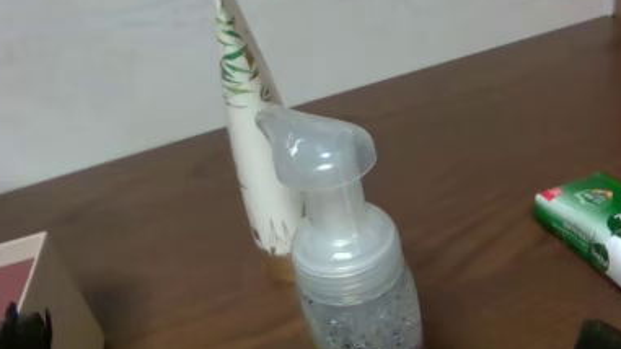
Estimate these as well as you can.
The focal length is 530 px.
**Question:** Quick one: depth of pixel (186,328)?
(A) 74 centimeters
(B) 17 centimeters
(C) 35 centimeters
(D) 8 centimeters
**Answer:** C

**Question:** Distance of pixel (57,132) from the lens?
(A) 95 centimeters
(B) 58 centimeters
(C) 36 centimeters
(D) 22 centimeters
**Answer:** B

**Question:** Checking: how far is pixel (18,72) from my camera right now?
(A) 153 centimeters
(B) 54 centimeters
(C) 91 centimeters
(D) 258 centimeters
**Answer:** B

